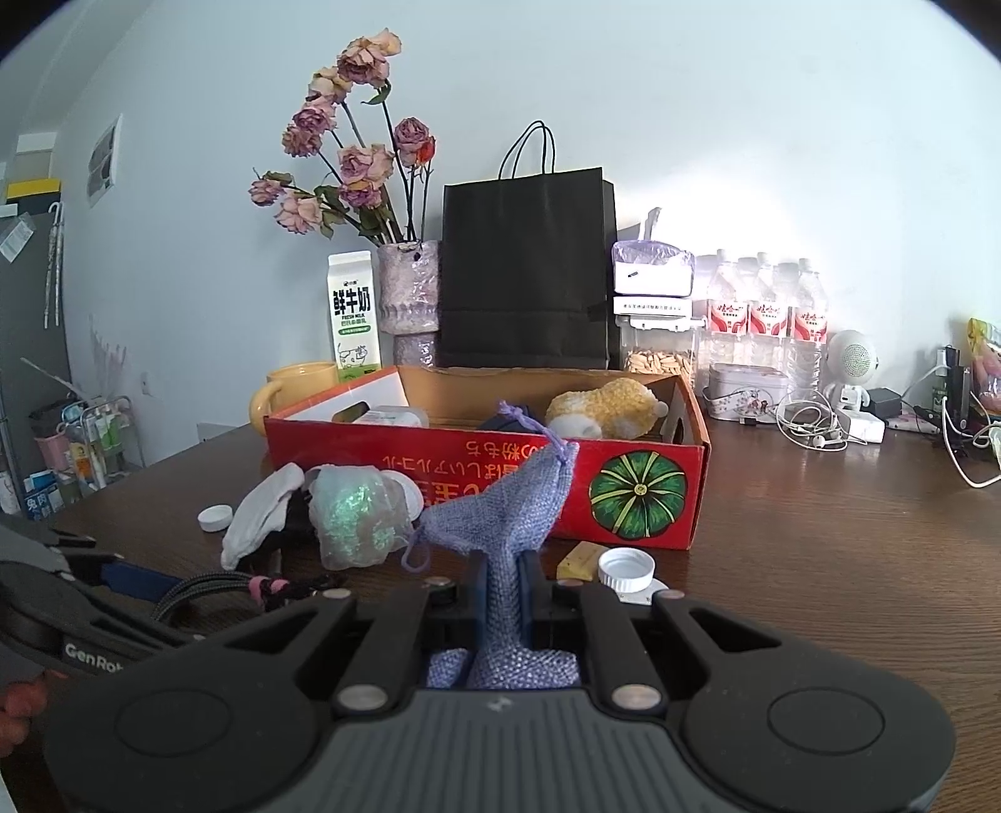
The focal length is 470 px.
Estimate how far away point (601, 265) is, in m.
0.568
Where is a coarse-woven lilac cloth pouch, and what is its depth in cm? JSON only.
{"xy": [505, 520], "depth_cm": 15.5}
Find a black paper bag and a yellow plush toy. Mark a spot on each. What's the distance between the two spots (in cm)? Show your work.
Black paper bag: at (526, 246), depth ≈ 60.9 cm
Yellow plush toy: at (624, 410), depth ≈ 39.0 cm
Offset in the image plane ≈ 26.2 cm
Depth offset = 60.9 - 39.0 = 21.9 cm
Total distance = √(offset in the image plane² + depth offset²) = √(26.2² + 21.9²) = 34.1 cm
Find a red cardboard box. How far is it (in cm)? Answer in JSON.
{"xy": [450, 458], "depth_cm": 29.9}
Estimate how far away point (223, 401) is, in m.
1.144
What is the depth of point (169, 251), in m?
1.067
